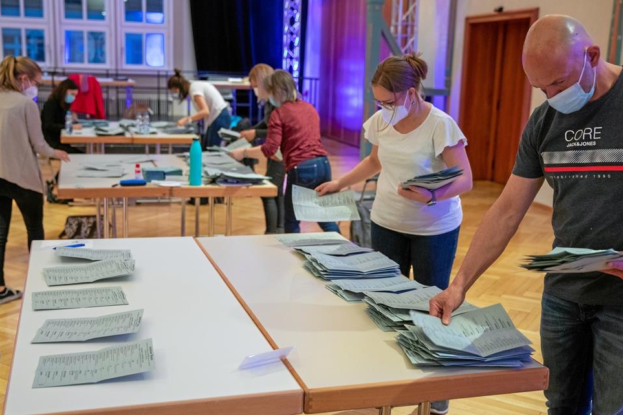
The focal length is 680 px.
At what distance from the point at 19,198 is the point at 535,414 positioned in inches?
120

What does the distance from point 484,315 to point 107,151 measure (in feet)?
27.6

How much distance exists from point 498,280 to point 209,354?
3.51 m

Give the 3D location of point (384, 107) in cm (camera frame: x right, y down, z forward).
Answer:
(28, -39, 268)

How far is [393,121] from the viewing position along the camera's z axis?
2683 millimetres

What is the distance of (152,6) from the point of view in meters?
12.4

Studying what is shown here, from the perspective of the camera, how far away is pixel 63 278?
2159mm

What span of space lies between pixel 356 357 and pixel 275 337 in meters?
0.23

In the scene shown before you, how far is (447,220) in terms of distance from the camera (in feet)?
8.92

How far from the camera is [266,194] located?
4032mm

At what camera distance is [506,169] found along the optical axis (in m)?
8.67

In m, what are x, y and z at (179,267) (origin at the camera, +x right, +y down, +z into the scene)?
(-0.46, 0.21, 2.39)

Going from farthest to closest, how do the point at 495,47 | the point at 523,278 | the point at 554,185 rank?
the point at 495,47, the point at 523,278, the point at 554,185

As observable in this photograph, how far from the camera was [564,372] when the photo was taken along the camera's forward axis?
1914 millimetres

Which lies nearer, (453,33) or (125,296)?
(125,296)

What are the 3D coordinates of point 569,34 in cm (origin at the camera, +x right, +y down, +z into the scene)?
(62, -41, 166)

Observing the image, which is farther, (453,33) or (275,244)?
(453,33)

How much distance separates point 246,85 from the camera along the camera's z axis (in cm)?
1115

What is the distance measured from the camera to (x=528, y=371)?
1.61 m

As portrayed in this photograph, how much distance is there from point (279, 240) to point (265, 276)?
0.50 m

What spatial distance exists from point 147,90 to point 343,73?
11.9 ft

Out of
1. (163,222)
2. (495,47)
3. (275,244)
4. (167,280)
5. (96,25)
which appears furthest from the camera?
(96,25)

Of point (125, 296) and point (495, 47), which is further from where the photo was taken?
point (495, 47)
